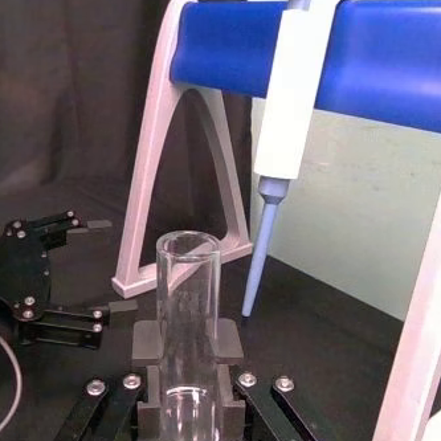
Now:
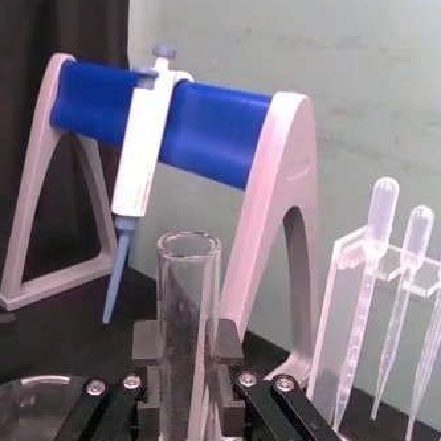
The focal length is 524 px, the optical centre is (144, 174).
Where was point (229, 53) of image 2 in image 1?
hidden
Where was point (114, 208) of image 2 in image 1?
[259, 169]
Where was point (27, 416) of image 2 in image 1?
hidden
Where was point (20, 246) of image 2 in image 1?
[137, 226]
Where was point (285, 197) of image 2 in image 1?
out of view
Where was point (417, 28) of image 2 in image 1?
out of view
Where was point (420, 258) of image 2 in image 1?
out of view
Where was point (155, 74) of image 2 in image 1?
out of view
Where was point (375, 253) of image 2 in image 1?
out of view
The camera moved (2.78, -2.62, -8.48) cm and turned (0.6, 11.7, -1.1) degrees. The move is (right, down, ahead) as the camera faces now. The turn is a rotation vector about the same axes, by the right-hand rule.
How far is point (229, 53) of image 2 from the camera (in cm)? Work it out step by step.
Same point in image 1: hidden, so can't triangulate
Depth by eye ≈ 84.5 cm
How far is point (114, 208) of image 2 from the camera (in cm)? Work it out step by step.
Same point in image 1: (259, 169)
Lens distortion: small
With the camera's turn undone = (259, 169) rotated by (-0.6, -11.7, 1.1) degrees = (150, 176)
Parallax in x = 150 − 114 = 36 px
Pixels from centre = 150 − 144 = 6 px
Depth = (focal length × move right − pixels from centre × move ahead) ÷ parallax = (524 × 2.78 − 6 × (-8.48)) ÷ 36 = (1456.72 − (-50.88)) ÷ 36 = 1507.6 ÷ 36 = 41.9 cm
